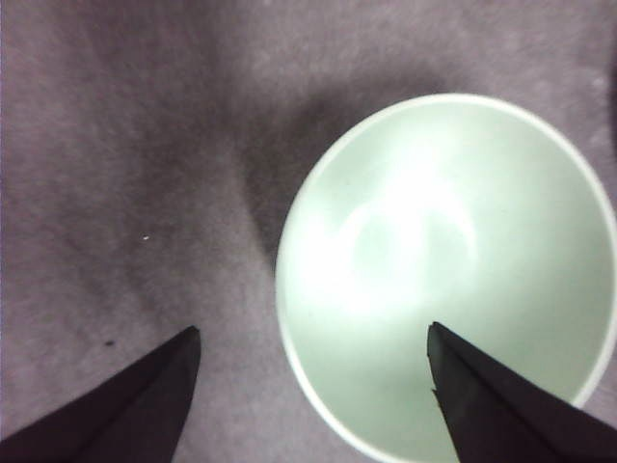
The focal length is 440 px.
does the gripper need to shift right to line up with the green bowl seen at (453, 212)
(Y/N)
Y
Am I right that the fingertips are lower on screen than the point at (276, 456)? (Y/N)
N
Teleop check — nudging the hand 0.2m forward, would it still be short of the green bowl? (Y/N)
N
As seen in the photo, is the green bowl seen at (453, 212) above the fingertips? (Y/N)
Y
